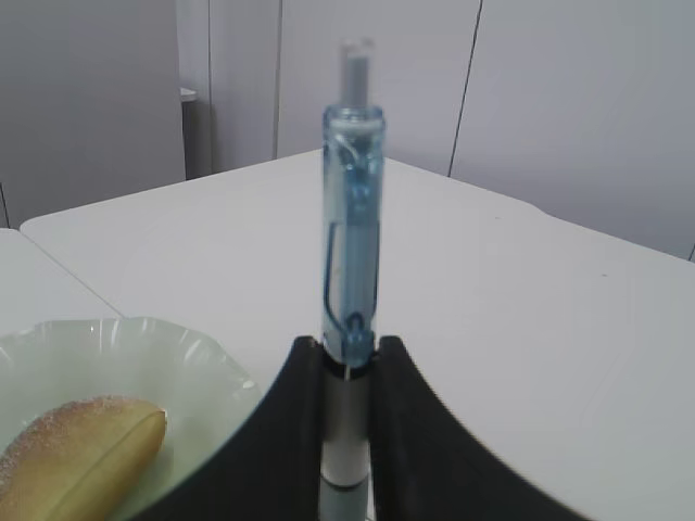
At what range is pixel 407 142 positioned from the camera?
102.4 cm

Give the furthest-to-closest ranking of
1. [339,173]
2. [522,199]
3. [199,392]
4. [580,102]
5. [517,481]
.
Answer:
[522,199], [580,102], [199,392], [339,173], [517,481]

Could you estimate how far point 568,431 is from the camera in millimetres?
403

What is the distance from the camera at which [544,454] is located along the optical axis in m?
0.38

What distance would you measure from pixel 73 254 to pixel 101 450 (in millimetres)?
368

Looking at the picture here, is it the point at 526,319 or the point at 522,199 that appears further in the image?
the point at 522,199

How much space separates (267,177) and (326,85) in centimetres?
34.3

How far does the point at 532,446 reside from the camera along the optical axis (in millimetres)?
388

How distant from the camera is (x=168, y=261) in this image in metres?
0.60

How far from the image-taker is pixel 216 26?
4.427ft

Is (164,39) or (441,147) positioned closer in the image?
(441,147)

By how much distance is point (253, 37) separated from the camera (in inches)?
49.15

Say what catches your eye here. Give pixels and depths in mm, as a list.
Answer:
- pen (350, 272): 100 mm
- bread (83, 446): 287 mm

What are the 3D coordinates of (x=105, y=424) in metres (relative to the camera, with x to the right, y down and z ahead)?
(-0.137, 0.104, 0.302)

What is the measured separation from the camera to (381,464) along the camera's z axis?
94 mm

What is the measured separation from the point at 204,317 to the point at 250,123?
0.94 metres

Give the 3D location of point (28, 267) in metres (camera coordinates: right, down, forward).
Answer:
(-0.339, 0.030, 0.569)

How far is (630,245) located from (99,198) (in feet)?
3.66
